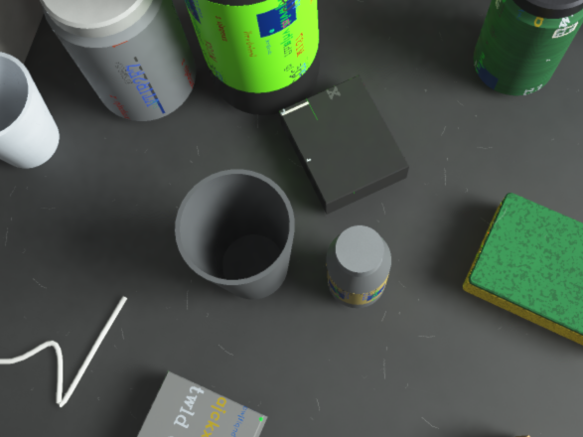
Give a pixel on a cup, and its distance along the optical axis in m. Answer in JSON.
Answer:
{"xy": [2, 105], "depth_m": 0.585}

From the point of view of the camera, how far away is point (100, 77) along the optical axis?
0.53 m

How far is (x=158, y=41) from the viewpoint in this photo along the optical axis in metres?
0.51

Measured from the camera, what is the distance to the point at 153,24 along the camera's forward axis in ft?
1.61

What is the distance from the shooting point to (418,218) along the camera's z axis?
56.3 centimetres

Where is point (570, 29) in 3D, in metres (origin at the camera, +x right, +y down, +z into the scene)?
(0.182, -0.124, 0.494)

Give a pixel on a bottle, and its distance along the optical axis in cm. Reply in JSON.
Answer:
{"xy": [358, 266], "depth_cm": 46.3}

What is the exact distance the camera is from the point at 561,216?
1.725 ft

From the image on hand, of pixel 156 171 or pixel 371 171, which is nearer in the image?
pixel 371 171

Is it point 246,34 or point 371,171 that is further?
point 371,171

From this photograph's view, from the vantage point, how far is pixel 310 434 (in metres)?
0.52

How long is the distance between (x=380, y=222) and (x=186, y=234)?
0.529 feet

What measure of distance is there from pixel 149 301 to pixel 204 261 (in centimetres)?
8.0

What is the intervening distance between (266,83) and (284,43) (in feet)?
0.16

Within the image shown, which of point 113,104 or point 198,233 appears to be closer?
point 198,233

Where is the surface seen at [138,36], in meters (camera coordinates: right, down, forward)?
(-0.099, -0.118, 0.486)

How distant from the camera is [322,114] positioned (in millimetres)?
563

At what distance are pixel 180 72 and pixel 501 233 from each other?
26.1 centimetres

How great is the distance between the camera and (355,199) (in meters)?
0.56
